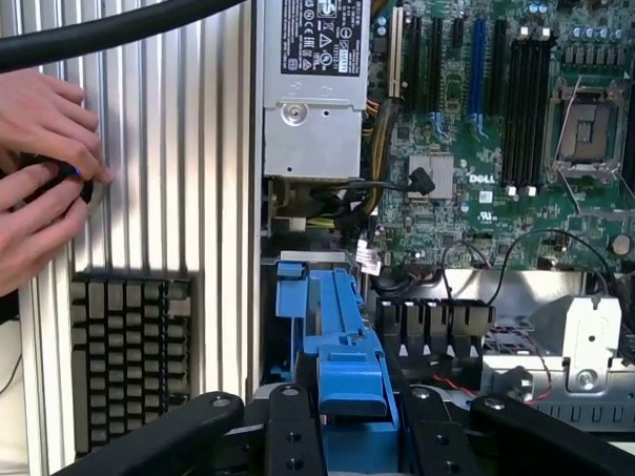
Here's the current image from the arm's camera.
[INFO] farther from viewpoint point (x=305, y=420) vs point (x=587, y=355): point (x=587, y=355)
[INFO] depth to point (x=628, y=17): 0.41 m
[INFO] nearest to cam (point (x=52, y=111)|point (x=48, y=380)): point (x=52, y=111)
